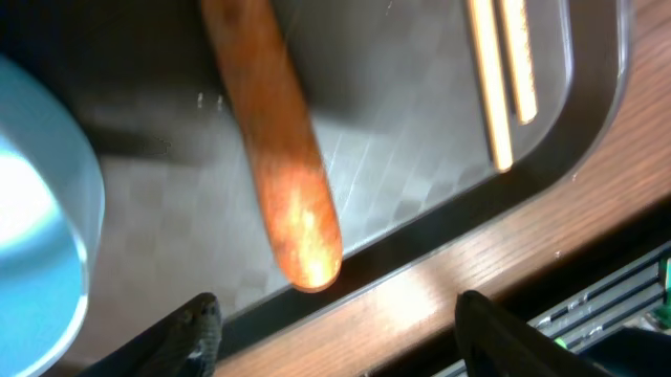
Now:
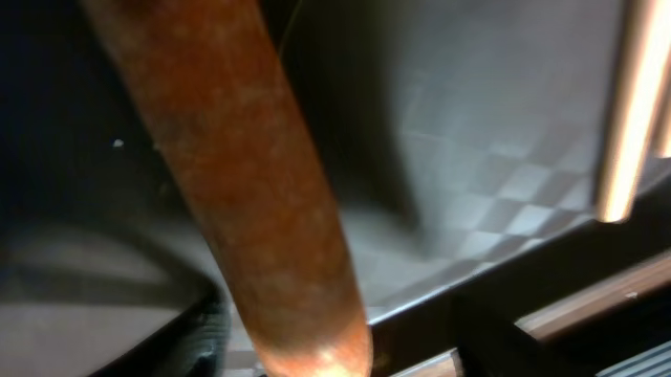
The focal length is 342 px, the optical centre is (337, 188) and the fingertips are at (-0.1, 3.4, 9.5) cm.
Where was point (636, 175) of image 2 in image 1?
[509, 133]
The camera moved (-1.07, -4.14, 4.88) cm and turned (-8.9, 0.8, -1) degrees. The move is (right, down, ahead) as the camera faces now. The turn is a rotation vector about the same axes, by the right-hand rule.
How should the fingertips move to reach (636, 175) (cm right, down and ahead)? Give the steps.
In image 1: (509, 133)
Lens distortion: small
With the camera's turn undone = (509, 133) rotated by (8.9, -0.8, 1) degrees = (511, 80)
Parallax in x = 511 − 636 = -125 px
Pixels from centre = 511 − 337 = 174 px
Depth = (focal length × move right − pixels from centre × move ahead) ÷ parallax = (342 × (-1.07) − 174 × 4.88) ÷ (-125) = (-365.94 − 849.12) ÷ (-125) = -1215.06 ÷ (-125) = 9.7 cm
Right of the camera ≈ 8.6 cm
Down from the camera ≈ -0.4 cm
From the fingertips = (right, down, depth) − fingertips = (8.6, -0.4, 9.7) − (-0.1, 3.4, 9.5) = (8.7, -3.8, 0.2) cm
Would the fingertips close on that exact spot? no
